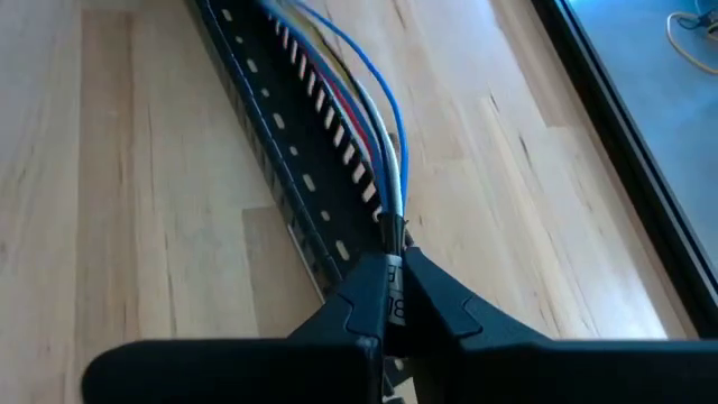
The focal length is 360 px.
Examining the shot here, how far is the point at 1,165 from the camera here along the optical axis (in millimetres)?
201

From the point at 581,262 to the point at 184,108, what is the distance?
31.0 centimetres

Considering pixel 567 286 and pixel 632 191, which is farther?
pixel 632 191

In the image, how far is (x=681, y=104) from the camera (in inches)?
62.88

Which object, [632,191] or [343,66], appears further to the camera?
[632,191]

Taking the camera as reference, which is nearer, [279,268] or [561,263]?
[279,268]

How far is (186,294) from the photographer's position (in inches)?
7.95

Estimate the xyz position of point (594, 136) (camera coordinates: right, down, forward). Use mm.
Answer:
(216, -61, 334)

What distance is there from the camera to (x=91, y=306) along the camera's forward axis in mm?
188

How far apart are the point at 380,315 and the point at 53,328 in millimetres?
200

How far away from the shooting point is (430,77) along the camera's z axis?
307 millimetres

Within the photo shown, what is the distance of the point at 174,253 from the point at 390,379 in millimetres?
144

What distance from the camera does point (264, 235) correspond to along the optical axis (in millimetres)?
225

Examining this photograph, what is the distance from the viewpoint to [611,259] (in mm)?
287

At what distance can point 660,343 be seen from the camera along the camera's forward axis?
3.7 cm

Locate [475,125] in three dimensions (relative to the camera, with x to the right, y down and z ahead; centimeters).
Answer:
(9.5, -6.4, 30.1)

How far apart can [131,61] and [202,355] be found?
0.275 meters
